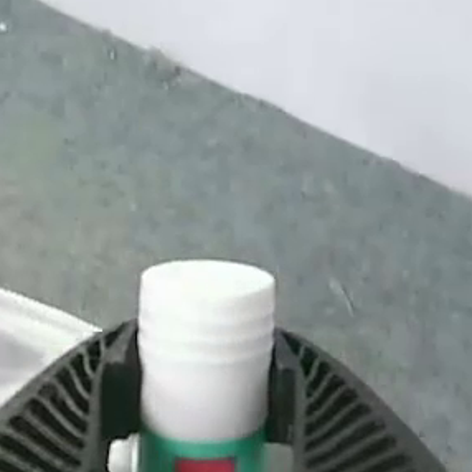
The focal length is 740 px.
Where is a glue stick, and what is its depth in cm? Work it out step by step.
Position in the image: (207, 311)
Edges: (142, 427), (262, 429)
Size in the image = sqrt((262 - 142)^2 + (429 - 427)^2) = 120 px
Real size ≈ 1.9 cm
Depth = focal length * real size / size in the image = 740 * 1.9 / 120 = 11.7 cm
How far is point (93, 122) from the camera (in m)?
0.554
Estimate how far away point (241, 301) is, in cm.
11.3
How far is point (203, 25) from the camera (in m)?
0.570
